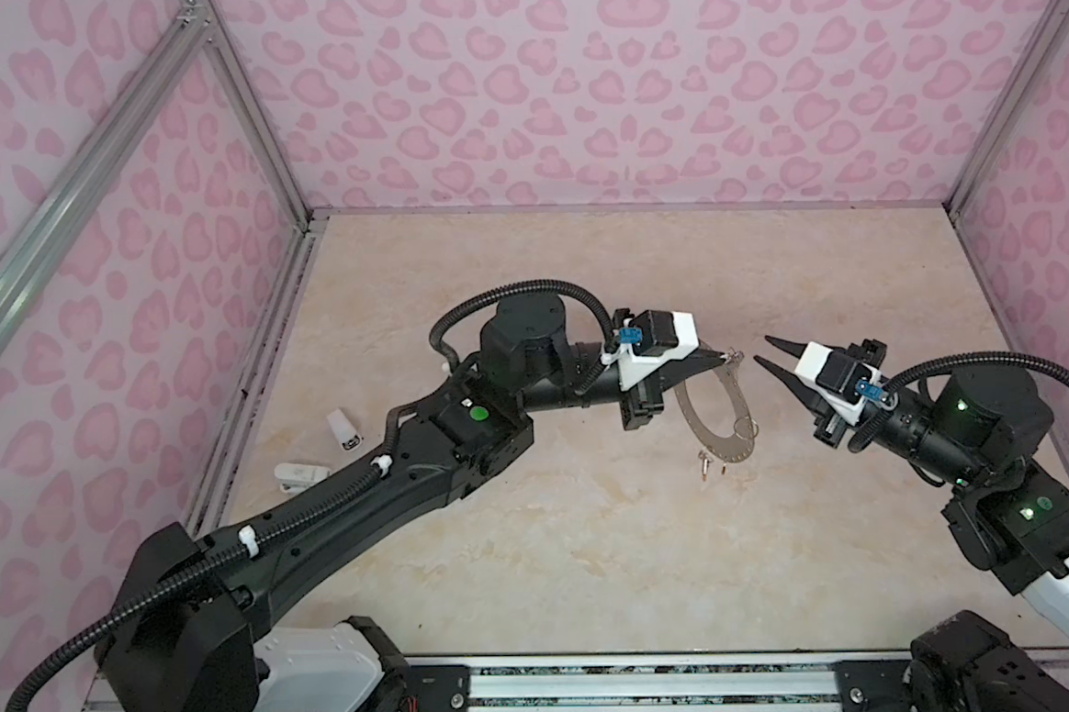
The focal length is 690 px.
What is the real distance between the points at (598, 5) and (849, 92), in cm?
42.8
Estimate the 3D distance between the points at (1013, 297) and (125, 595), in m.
1.220
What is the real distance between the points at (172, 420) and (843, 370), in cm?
85.9
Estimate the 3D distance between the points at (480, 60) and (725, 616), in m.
0.830
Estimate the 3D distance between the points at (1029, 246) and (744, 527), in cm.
65.5
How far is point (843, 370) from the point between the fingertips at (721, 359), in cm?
14.4
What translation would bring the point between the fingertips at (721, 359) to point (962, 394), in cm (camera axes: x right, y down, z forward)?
15.6, 0.9, -13.7
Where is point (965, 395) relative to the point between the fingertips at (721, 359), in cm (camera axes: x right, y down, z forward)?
15.6, 0.9, -14.1
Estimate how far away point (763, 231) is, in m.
1.211
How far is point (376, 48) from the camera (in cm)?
102.5
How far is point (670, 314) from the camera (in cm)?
55.6
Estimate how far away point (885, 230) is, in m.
1.210
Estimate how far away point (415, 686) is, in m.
0.752
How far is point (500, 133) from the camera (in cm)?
114.5
